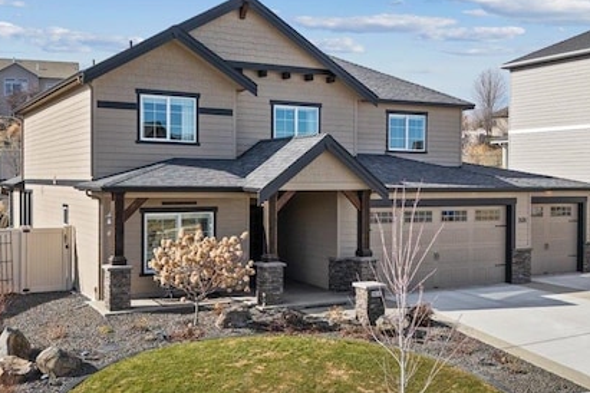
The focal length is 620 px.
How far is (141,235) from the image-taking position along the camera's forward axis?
15.7m

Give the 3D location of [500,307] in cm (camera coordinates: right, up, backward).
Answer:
(495, -267, -1513)

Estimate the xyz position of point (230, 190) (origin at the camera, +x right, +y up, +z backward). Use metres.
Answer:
(-1.57, 0.16, -15.19)

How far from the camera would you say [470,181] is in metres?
18.8

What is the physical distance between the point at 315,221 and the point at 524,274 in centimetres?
667

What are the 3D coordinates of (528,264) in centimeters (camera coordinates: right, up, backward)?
(709, -206, -1896)

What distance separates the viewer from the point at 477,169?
865 inches

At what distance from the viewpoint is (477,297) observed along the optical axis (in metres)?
16.4

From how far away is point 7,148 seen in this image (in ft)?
122

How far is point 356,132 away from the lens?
20590mm

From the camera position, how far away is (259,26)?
18.8 metres

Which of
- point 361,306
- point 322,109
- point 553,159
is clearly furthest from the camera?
point 553,159

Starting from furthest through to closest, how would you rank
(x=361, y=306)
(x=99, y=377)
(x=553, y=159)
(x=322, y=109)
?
(x=553, y=159)
(x=322, y=109)
(x=361, y=306)
(x=99, y=377)

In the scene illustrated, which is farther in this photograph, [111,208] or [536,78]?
[536,78]

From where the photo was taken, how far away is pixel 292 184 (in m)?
14.8

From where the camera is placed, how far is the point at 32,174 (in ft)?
73.9

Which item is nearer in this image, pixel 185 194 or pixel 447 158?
pixel 185 194

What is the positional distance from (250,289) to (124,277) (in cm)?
395

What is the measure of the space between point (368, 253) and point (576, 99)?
50.9ft

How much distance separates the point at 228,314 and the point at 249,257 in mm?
4846

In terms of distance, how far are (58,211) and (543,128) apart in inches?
831

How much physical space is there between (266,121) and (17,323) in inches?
350
